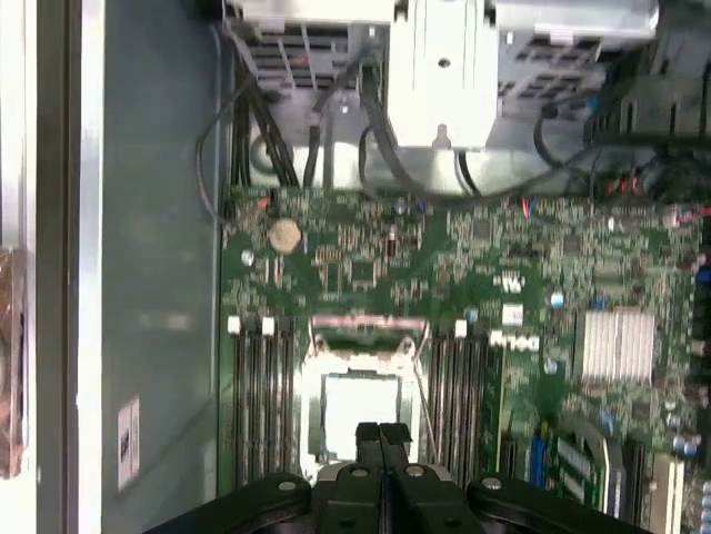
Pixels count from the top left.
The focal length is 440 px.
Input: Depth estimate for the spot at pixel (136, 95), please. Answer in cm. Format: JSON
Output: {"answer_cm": 17}
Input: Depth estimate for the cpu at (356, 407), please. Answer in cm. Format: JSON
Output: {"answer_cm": 28}
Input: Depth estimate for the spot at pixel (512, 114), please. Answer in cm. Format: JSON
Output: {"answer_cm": 29}
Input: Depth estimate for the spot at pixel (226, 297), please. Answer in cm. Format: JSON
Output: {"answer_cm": 28}
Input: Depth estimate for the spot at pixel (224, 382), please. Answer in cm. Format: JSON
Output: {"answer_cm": 28}
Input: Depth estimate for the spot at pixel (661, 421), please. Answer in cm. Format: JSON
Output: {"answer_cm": 29}
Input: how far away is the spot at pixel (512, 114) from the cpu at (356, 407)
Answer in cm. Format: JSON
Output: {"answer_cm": 22}
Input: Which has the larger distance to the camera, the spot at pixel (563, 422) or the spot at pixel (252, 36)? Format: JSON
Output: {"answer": "spot at pixel (563, 422)"}
